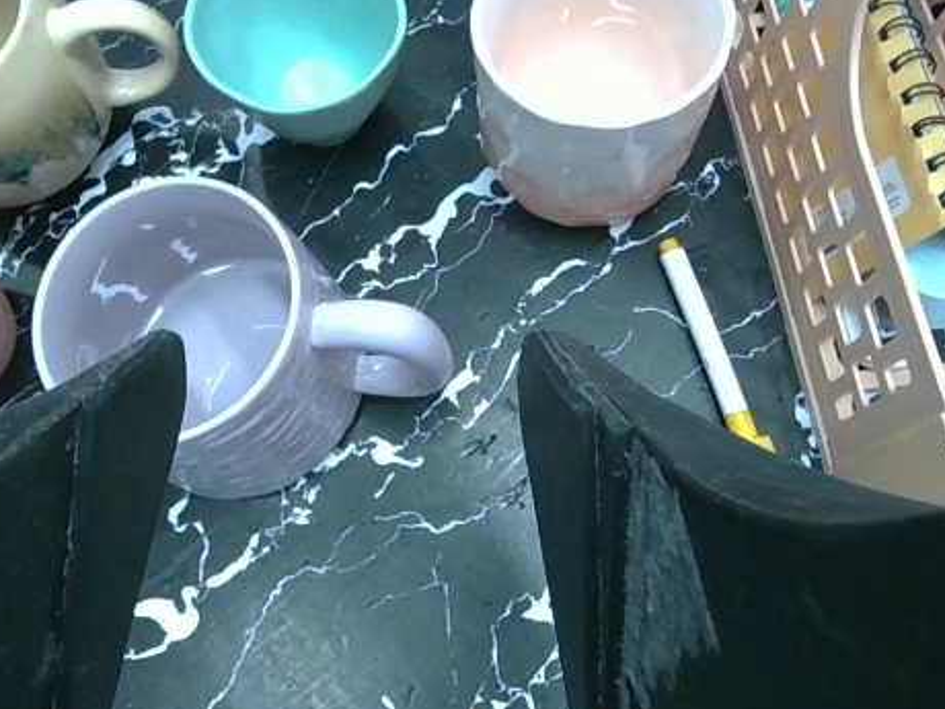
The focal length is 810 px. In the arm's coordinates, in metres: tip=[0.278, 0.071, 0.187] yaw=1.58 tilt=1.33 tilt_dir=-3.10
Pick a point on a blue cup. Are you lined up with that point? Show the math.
Blue cup: at (296, 19)
Where the gripper would land, going straight down: (429, 496)
Gap right in the picture: about -0.051 m
Gap up in the picture: about 0.206 m
Picture right, in the arm's axes = (cos(yaw), sin(yaw)) = (cos(1.58), sin(1.58)) = (-0.009, 1.000)
Picture up, in the arm's axes = (-sin(yaw), cos(yaw)) = (-1.000, -0.009)
Move = gap right * picture right + gap up * picture up = -0.051 * (-0.009, 1.000) + 0.206 * (-1.000, -0.009) = (-0.206, -0.053) m
Target = tip + move = (0.278, 0.071) + (-0.206, -0.053) = (0.072, 0.018) m
Length of the move = sqrt((-0.206)^2 + (-0.053)^2) = 0.213 m
Lined up (within 0.02 m)? 0.213 >= 0.02, so no
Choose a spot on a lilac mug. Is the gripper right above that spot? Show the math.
Lilac mug: at (181, 255)
Where the gripper would land, going straight down: (429, 496)
Gap right in the picture: about -0.089 m
Gap up in the picture: about 0.085 m
Picture right, in the arm's axes = (cos(yaw), sin(yaw)) = (cos(1.58), sin(1.58)) = (-0.009, 1.000)
Picture up, in the arm's axes = (-sin(yaw), cos(yaw)) = (-1.000, -0.009)
Move = gap right * picture right + gap up * picture up = -0.089 * (-0.009, 1.000) + 0.085 * (-1.000, -0.009) = (-0.084, -0.090) m
Target = tip + move = (0.278, 0.071) + (-0.084, -0.090) = (0.194, -0.019) m
Length of the move = sqrt((-0.084)^2 + (-0.090)^2) = 0.123 m
Lined up (within 0.02 m)? 0.123 >= 0.02, so no
